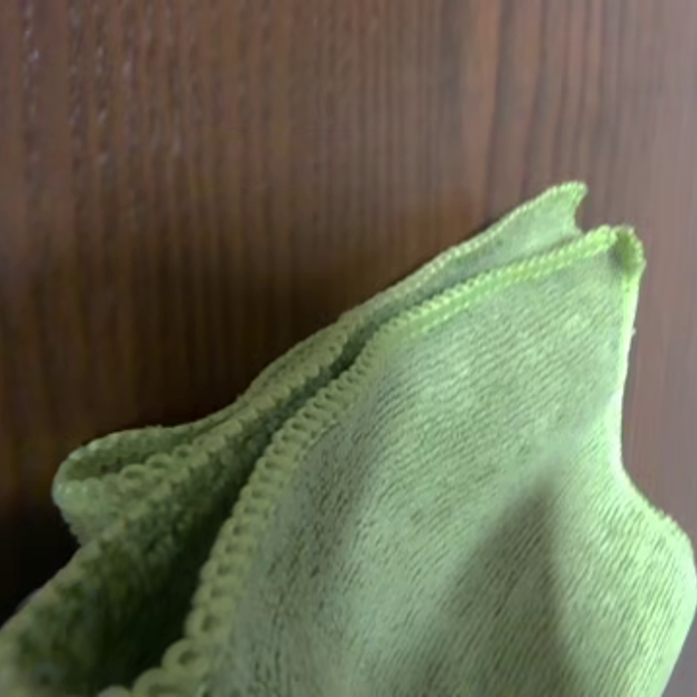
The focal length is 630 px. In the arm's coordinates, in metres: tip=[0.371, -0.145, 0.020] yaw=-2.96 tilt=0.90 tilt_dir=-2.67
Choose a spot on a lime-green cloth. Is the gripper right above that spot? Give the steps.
Lime-green cloth: at (388, 535)
Spot straight below the gripper: (290, 501)
Error right in the image ≈ 0.014 m
Error up in the image ≈ -0.009 m
Image right, in the arm's axes = (cos(yaw), sin(yaw)) = (cos(-2.96), sin(-2.96)) = (-0.984, -0.181)
Image up, in the arm's axes = (-sin(yaw), cos(yaw)) = (0.181, -0.984)
Move = error right × image right + error up × image up = 0.014 × (-0.984, -0.181) + (-0.009) × (0.181, -0.984) = (-0.015, 0.006) m
New position = tip + move = (0.371, -0.145) + (-0.015, 0.006) = (0.356, -0.139) m
Distance to move = √((-0.015)² + 0.006²) = 0.016 m
Lined up (within 0.02 m)? 0.016 < 0.02, so yes
